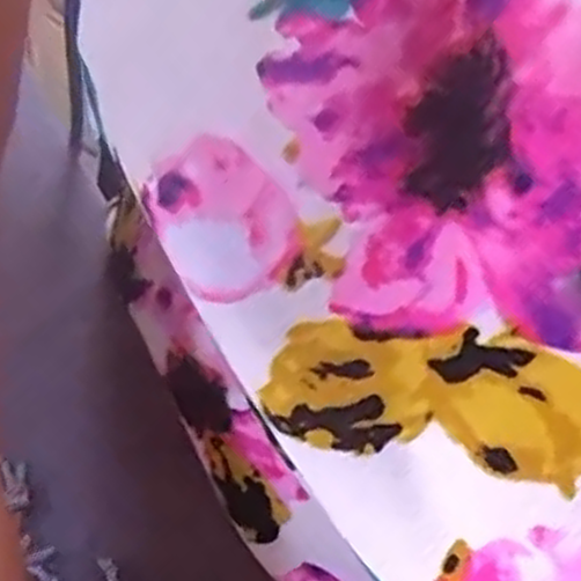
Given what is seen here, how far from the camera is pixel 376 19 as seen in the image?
0.19 metres

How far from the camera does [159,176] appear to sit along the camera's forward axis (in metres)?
0.23

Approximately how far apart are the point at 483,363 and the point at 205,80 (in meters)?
0.09

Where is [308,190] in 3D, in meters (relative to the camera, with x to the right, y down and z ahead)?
(0.003, -0.022, 0.211)

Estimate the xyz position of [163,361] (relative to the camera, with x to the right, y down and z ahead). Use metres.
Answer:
(-0.045, 0.025, 0.316)

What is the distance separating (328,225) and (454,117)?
0.03m

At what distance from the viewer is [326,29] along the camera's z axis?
196 mm

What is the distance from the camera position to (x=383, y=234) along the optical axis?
210mm

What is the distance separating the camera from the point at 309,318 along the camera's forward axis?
0.21 meters

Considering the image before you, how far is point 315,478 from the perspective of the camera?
212mm

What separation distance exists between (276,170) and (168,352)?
0.12m

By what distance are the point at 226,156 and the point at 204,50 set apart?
0.078 feet

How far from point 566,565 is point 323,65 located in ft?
0.36

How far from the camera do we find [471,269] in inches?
8.01

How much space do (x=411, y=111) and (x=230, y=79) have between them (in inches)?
1.59

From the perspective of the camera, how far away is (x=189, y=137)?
0.721ft

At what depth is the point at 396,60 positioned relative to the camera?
0.20 m

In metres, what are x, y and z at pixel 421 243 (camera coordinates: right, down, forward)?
(0.028, -0.009, 0.209)
